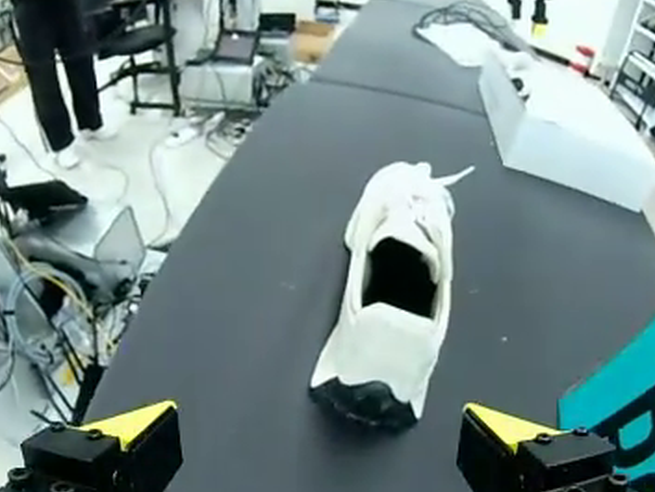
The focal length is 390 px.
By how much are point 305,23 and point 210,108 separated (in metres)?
1.315

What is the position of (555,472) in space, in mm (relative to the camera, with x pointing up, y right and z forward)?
(-44, 46, 59)

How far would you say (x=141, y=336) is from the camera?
321 mm

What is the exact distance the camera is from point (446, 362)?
0.328 m

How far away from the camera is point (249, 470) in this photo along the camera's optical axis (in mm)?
252

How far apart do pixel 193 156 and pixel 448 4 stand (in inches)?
59.42

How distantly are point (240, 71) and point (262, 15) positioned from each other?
0.670m

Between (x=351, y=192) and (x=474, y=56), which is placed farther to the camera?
(x=474, y=56)

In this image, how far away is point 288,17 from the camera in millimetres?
2258

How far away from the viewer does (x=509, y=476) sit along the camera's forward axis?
0.071 meters

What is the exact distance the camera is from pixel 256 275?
380 mm

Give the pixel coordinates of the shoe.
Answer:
[392,292]

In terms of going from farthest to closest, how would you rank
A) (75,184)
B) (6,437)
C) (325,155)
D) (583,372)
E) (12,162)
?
(12,162) > (75,184) > (6,437) > (325,155) > (583,372)

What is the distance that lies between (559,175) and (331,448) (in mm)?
537

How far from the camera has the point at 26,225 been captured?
3.226ft

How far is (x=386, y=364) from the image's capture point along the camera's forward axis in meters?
0.231

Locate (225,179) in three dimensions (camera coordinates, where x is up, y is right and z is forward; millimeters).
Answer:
(86, -129, 486)
